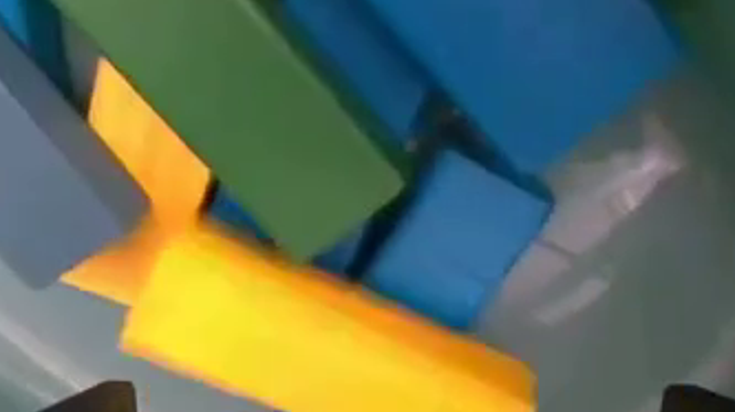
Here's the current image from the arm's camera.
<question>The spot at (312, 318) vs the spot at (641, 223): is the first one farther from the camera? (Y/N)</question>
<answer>N</answer>
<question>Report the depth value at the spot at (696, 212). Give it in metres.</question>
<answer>0.144m</answer>
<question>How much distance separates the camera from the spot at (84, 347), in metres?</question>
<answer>0.165m</answer>
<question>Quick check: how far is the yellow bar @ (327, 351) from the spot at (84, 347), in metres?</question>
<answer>0.074m</answer>
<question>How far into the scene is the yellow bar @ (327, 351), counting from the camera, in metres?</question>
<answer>0.124m</answer>
